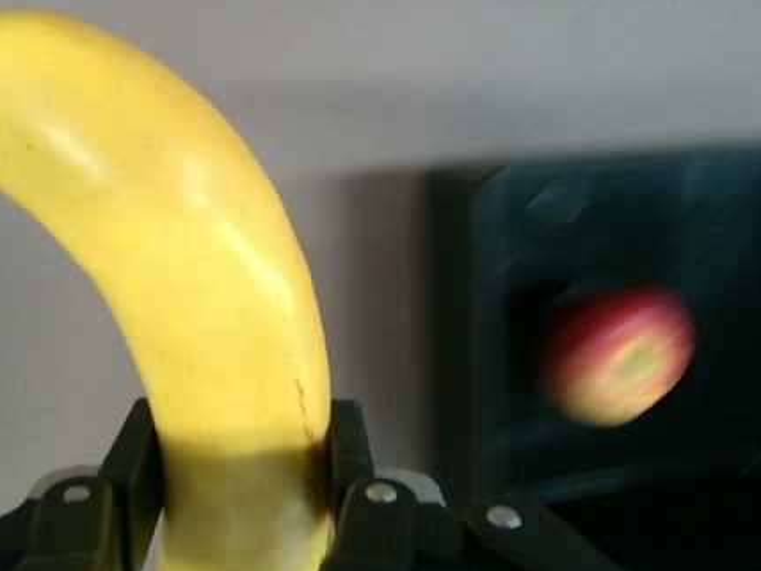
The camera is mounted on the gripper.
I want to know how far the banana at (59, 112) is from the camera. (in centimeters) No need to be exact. 11 centimeters.
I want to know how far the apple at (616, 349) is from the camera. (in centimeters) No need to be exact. 37 centimeters.
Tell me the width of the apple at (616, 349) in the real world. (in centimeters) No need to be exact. 7 centimeters.
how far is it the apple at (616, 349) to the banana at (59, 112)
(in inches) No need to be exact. 14 inches.
